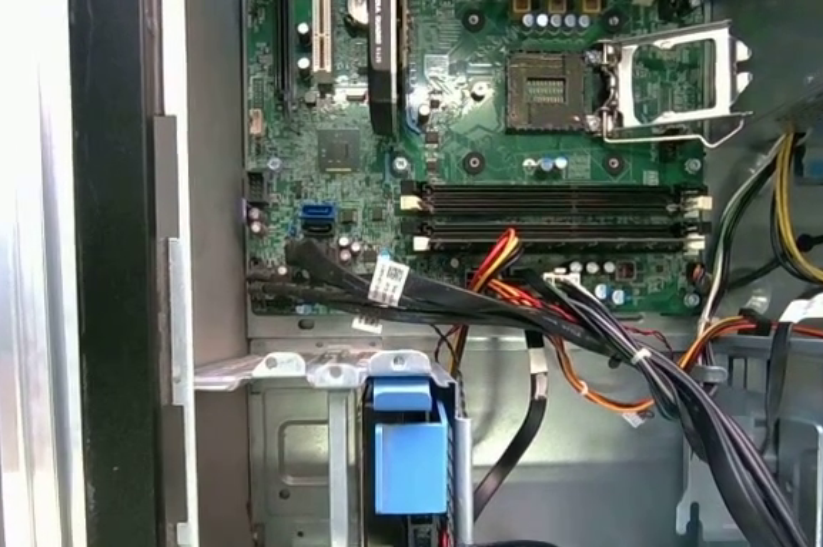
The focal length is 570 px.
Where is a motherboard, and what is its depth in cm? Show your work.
Location: (425, 123)
Endpoints: (247, 154), (702, 154)
Size in the image = 702 − 247 = 455 px
True size ≈ 24.2 cm
Distance = focal length × true size ÷ size in the image = 570 × 24.2 ÷ 455 = 30.3 cm
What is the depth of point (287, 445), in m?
0.317
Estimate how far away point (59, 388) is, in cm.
14.2
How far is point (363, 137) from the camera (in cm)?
29.7
